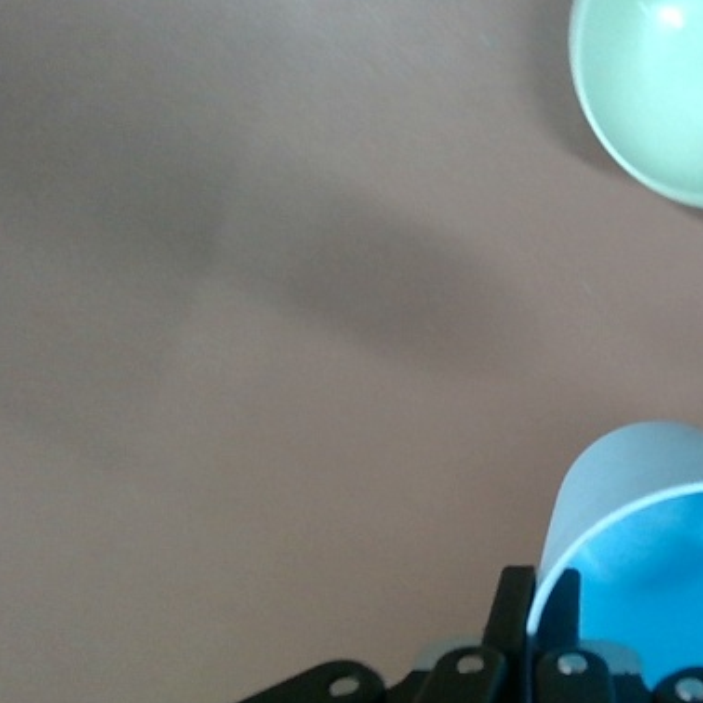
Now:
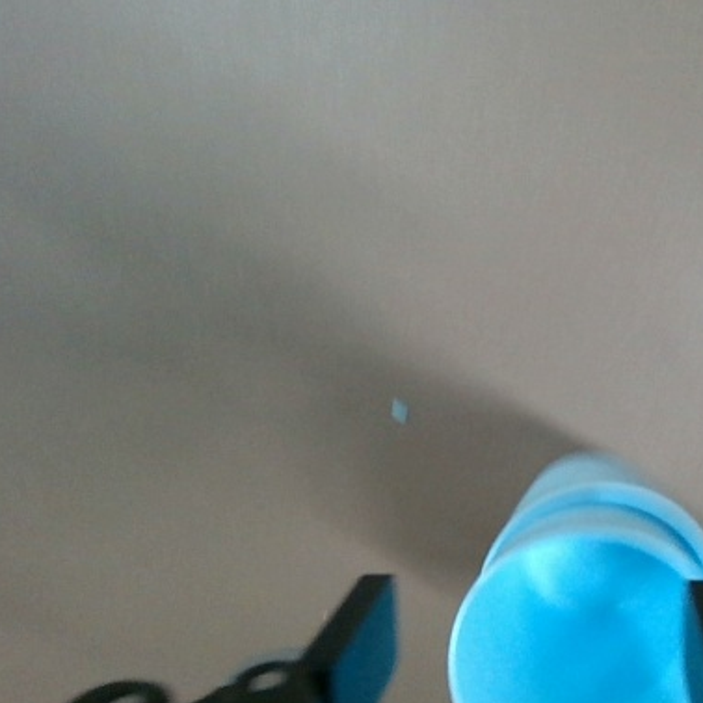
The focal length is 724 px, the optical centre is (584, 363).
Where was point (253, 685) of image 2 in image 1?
on the gripper
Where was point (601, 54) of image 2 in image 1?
out of view
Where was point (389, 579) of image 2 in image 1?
on the gripper
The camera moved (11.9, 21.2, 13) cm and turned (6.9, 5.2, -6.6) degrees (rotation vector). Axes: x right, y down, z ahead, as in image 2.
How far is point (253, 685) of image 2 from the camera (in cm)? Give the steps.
Same point in image 1: it moves with the camera, so can't triangulate
Depth ≈ 11.1 cm
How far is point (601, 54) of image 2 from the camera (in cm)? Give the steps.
Same point in image 1: out of view, so can't triangulate
Depth ≈ 27.8 cm
